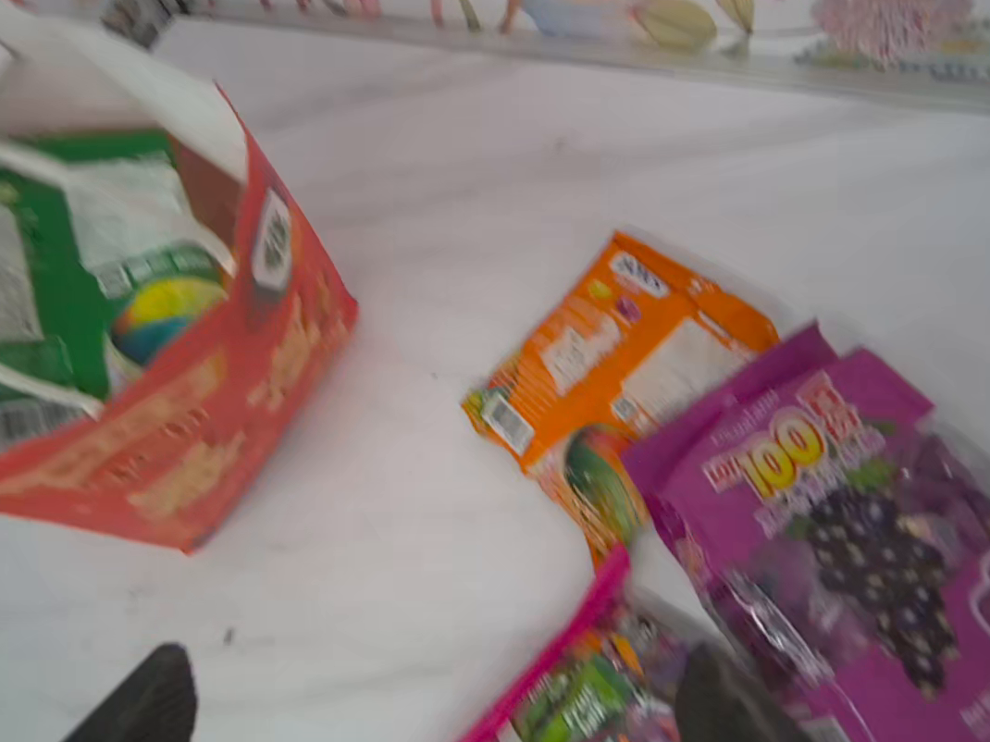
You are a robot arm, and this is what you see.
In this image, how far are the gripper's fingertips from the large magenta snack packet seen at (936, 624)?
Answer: ~27.0 centimetres
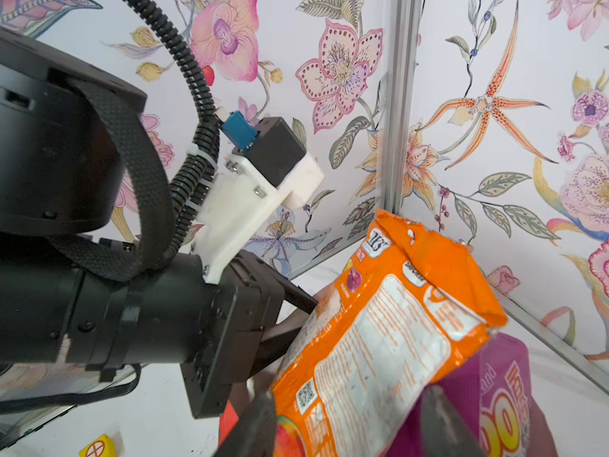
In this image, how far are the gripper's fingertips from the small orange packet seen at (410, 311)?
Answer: ~5.7 centimetres
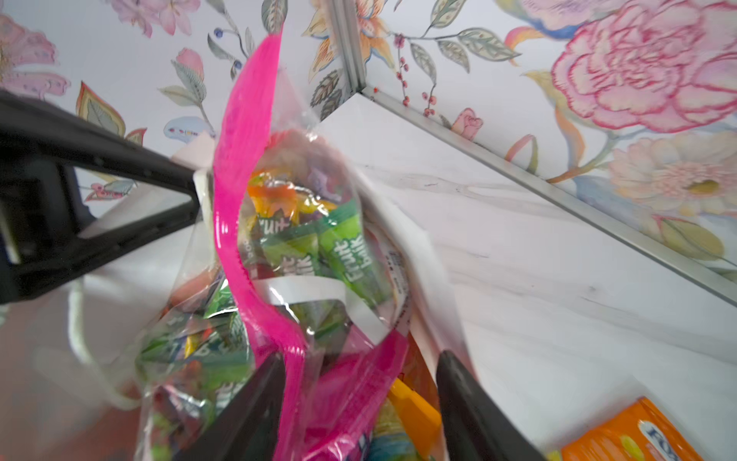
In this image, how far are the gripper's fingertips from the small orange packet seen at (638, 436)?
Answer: ~31.5 centimetres
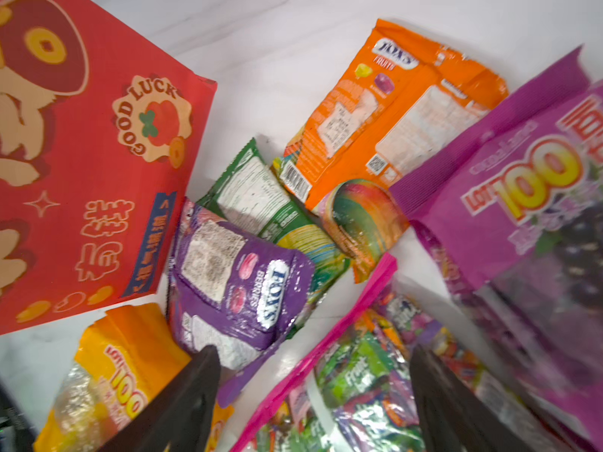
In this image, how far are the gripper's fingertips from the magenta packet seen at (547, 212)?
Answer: ~13.9 centimetres
